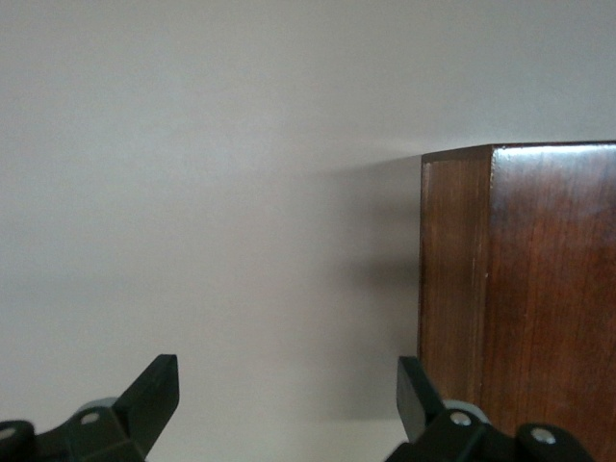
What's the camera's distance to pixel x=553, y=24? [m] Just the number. 0.491
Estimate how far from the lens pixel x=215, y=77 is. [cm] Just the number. 50.7
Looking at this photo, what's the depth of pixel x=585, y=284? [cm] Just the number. 33.0
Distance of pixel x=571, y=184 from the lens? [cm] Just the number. 31.6
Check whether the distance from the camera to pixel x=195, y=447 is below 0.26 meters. No
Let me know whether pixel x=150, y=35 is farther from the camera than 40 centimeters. Yes
